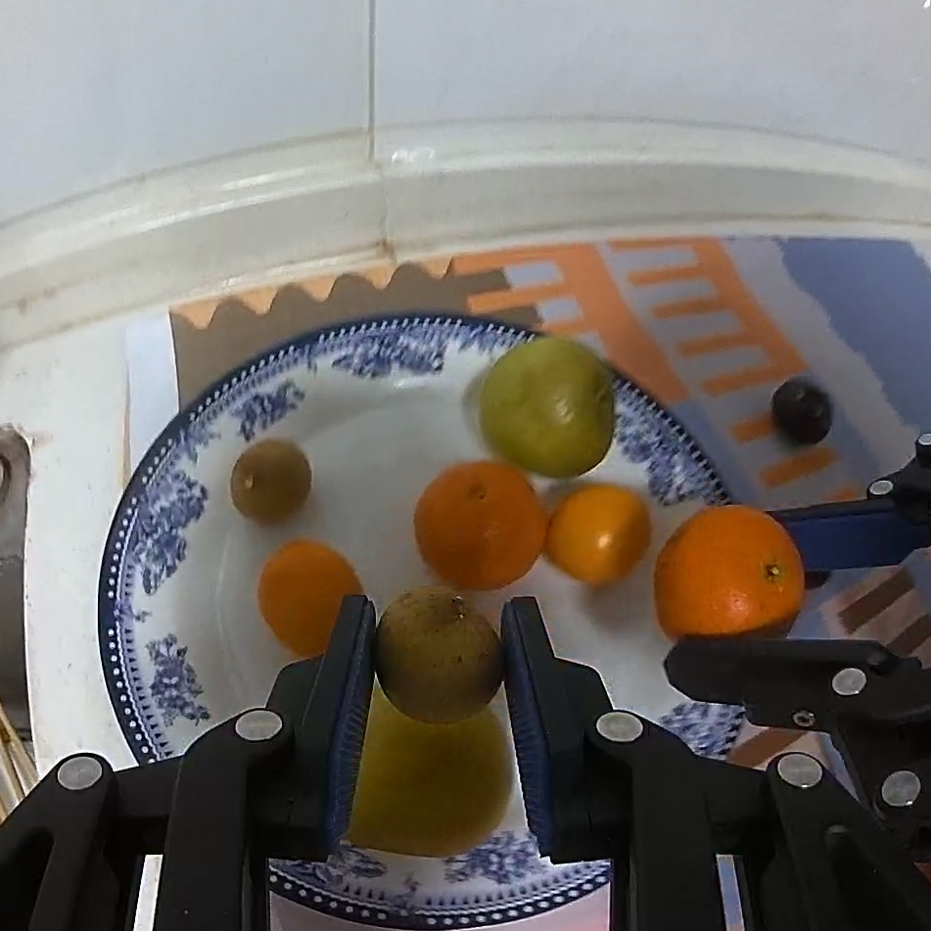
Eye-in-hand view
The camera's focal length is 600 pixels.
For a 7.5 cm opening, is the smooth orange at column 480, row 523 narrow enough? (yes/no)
yes
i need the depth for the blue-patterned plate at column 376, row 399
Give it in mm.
That's 228 mm.
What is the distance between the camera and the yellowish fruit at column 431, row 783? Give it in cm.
That's 11.8 cm.
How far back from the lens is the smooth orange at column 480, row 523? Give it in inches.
Looks like 6.8 in.
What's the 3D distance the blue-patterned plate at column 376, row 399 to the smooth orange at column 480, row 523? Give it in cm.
7.8 cm
